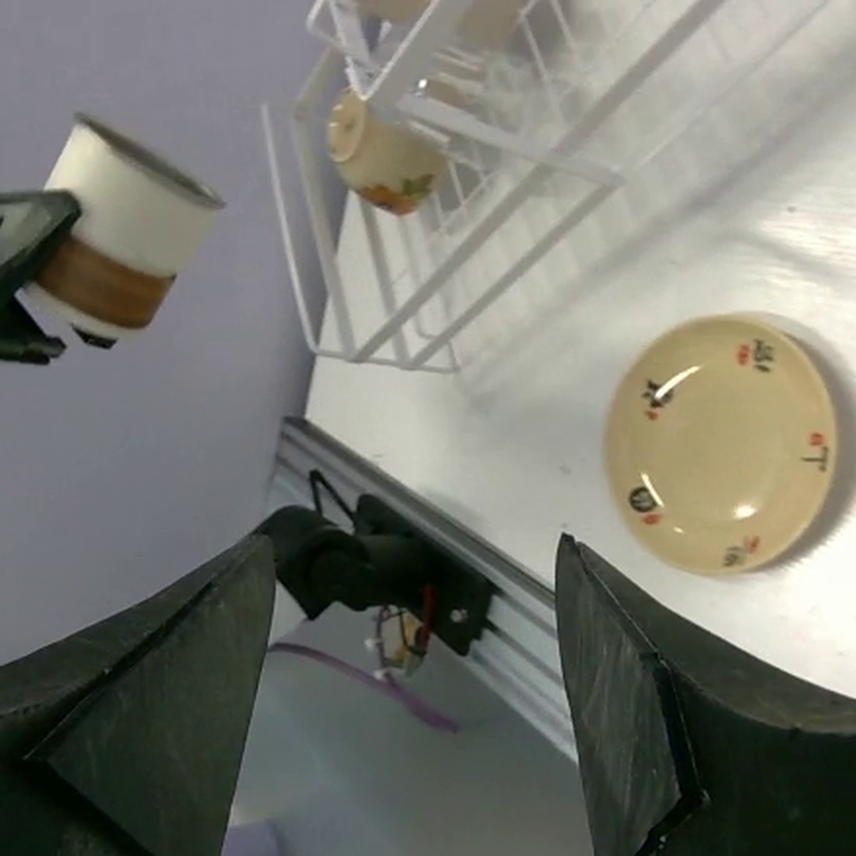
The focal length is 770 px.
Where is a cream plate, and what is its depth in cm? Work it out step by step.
Position in the image: (723, 422)
Edge pixels: (722, 317), (722, 573)
Apparent size = 573 - 317 = 256 px
True size ≈ 15.0 cm
Distance = focal length × true size / apparent size = 770 × 15.0 / 256 = 45.1 cm
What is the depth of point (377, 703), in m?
0.732
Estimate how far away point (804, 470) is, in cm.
41.0
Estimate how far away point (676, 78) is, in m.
0.487
